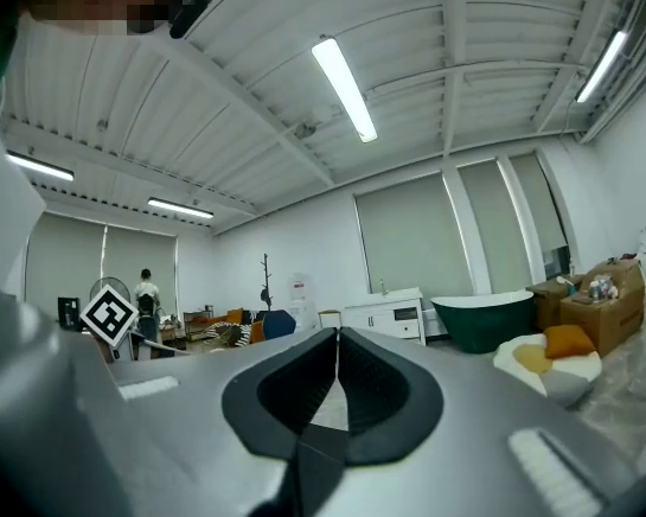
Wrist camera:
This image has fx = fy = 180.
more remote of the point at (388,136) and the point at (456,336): the point at (388,136)
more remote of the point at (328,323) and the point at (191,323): the point at (191,323)
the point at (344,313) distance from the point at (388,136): 8 feet
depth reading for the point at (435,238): 8 feet
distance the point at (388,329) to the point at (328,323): 3 feet
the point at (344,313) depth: 8 feet
